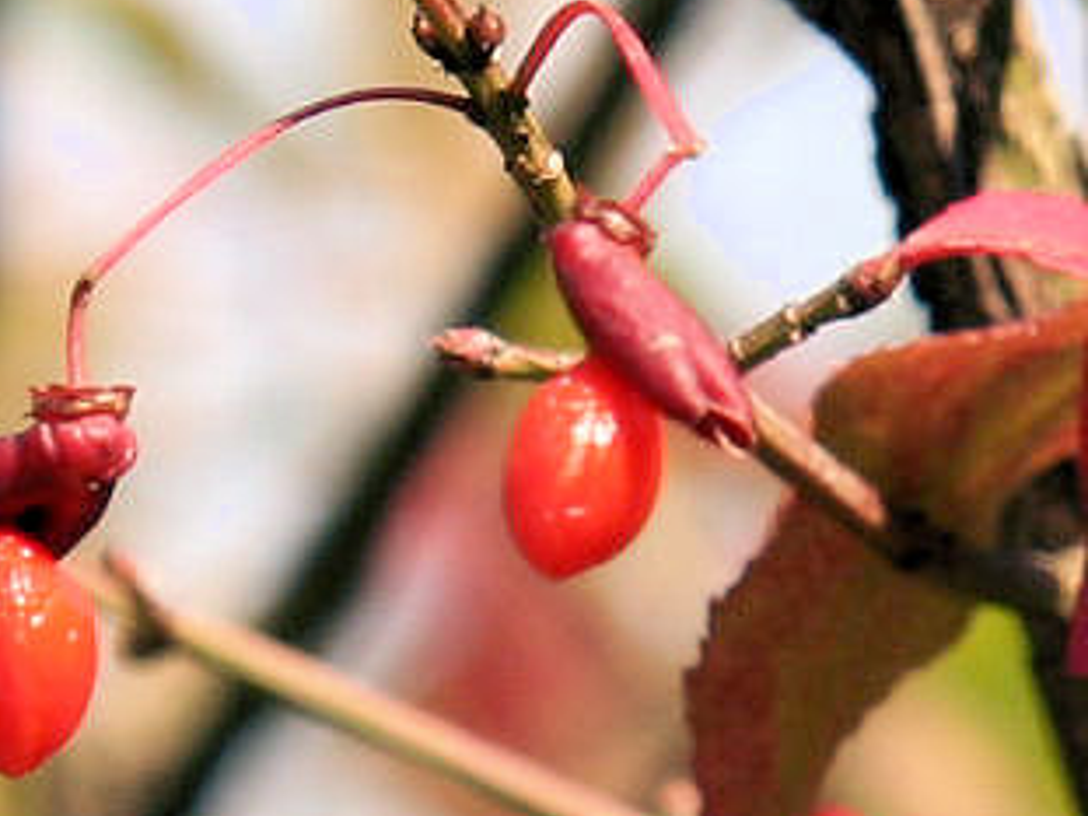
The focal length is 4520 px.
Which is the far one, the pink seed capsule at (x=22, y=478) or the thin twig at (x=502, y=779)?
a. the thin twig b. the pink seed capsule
a
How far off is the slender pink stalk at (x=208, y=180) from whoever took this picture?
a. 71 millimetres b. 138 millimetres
b
